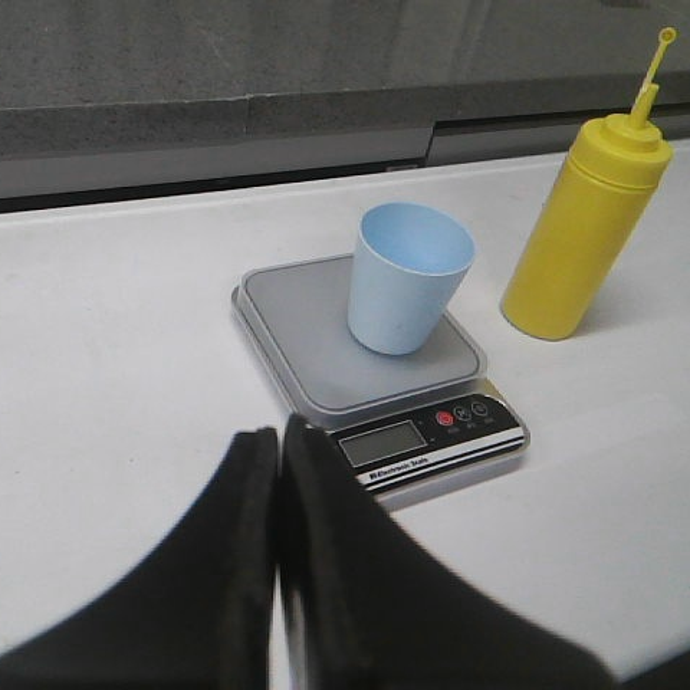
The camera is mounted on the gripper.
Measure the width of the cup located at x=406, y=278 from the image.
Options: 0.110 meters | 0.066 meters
0.066 meters
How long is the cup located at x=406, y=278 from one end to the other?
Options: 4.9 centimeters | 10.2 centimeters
10.2 centimeters
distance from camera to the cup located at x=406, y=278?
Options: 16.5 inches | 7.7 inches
16.5 inches
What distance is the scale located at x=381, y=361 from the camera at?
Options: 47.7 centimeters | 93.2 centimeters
47.7 centimeters
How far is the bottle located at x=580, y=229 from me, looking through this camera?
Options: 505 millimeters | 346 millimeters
505 millimeters
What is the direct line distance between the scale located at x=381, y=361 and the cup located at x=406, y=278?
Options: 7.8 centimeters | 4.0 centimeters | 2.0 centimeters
7.8 centimeters
